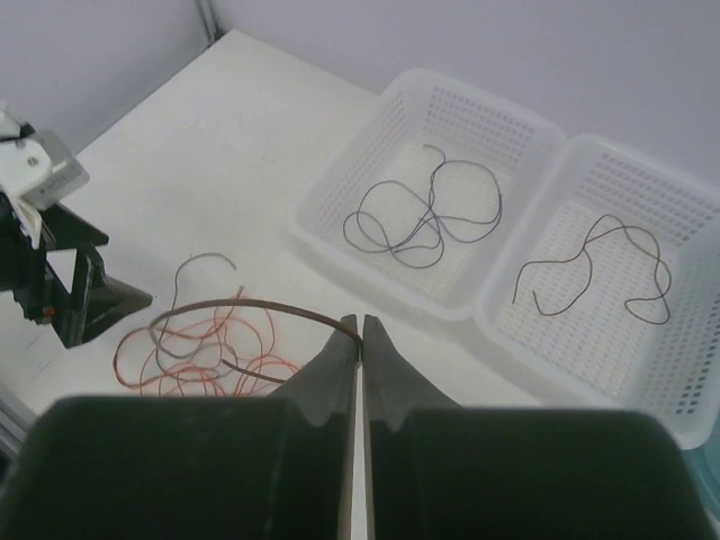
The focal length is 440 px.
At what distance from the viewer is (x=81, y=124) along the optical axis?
0.77 meters

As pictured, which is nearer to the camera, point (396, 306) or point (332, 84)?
point (396, 306)

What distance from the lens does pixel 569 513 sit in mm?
28

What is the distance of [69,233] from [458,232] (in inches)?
19.15

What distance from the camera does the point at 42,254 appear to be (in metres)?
0.33

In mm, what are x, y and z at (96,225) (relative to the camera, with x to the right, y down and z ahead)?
(-404, -77, 663)

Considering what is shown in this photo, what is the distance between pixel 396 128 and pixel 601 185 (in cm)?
31.7

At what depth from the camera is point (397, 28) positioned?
65.7cm

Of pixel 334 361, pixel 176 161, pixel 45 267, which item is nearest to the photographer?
pixel 334 361

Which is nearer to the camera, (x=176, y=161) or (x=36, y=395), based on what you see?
(x=36, y=395)

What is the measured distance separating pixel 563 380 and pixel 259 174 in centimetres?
52.8

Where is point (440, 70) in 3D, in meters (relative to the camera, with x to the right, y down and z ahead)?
(0.122, -0.316, 0.671)

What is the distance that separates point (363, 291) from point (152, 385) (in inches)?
11.76

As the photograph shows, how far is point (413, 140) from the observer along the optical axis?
2.400 feet

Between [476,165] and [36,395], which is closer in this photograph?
[36,395]

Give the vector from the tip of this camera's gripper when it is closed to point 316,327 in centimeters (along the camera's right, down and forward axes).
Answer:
(-5.9, 5.2, 44.1)

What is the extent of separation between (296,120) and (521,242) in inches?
17.45

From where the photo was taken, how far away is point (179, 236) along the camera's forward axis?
0.65m

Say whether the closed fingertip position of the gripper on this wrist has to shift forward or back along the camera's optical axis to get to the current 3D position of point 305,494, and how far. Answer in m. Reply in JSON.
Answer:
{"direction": "back", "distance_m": 0.107}

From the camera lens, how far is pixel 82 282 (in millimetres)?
333

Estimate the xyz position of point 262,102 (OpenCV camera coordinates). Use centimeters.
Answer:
(-17.6, -31.0, 78.2)

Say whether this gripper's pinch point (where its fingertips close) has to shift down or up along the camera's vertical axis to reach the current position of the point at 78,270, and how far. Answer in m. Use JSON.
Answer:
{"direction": "up", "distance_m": 0.022}

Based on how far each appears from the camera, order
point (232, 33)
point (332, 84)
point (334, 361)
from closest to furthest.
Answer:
1. point (334, 361)
2. point (332, 84)
3. point (232, 33)

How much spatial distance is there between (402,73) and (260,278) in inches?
14.73

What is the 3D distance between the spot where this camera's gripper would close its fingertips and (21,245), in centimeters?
31.2

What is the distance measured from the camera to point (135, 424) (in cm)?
3.2

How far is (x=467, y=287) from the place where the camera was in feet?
1.98
